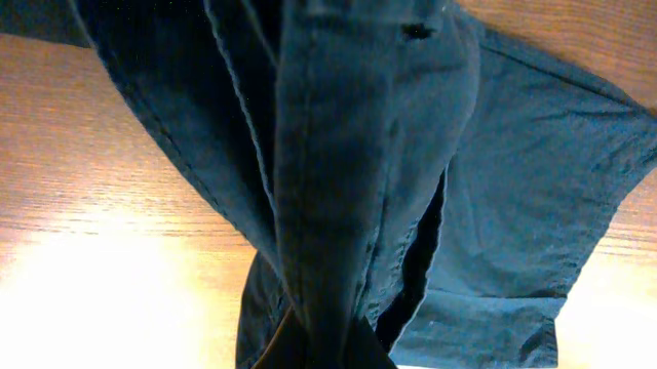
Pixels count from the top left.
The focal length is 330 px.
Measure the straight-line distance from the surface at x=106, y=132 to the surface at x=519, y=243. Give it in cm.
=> Roughly 37.2 cm.
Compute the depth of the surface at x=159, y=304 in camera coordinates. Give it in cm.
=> Roughly 31.2 cm.
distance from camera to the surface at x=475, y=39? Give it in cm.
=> Roughly 25.4 cm.
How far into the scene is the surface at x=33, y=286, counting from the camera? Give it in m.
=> Roughly 0.292 m.
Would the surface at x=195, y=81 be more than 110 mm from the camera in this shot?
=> Yes.
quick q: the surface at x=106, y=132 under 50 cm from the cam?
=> Yes.
